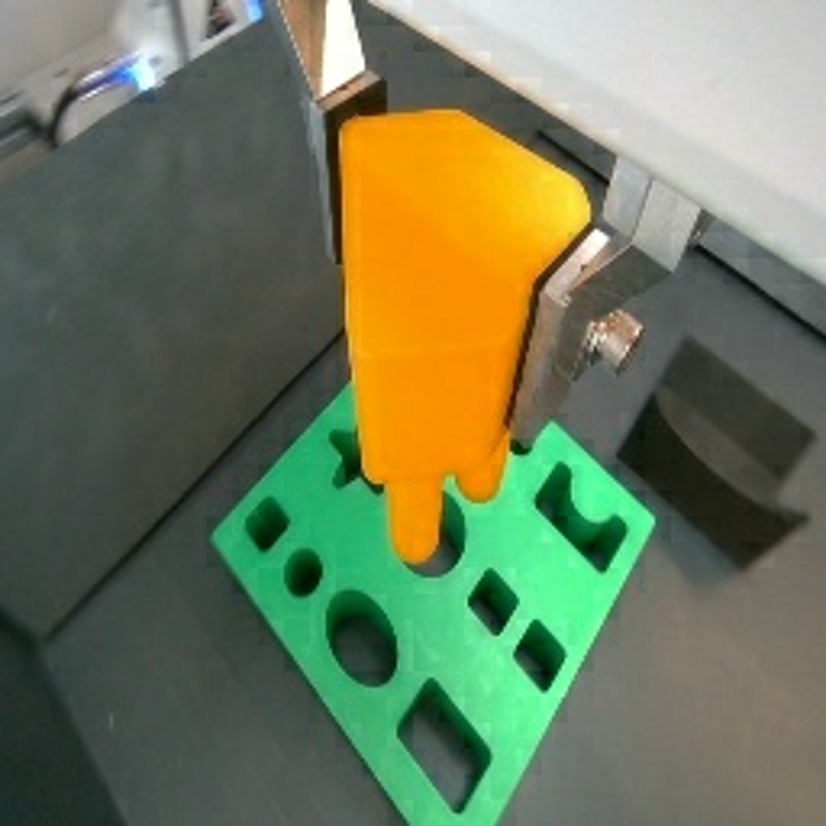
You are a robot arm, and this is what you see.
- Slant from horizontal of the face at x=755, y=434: 48°
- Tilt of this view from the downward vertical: 32°
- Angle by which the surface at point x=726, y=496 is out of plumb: 1°
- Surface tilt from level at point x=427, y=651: 0°
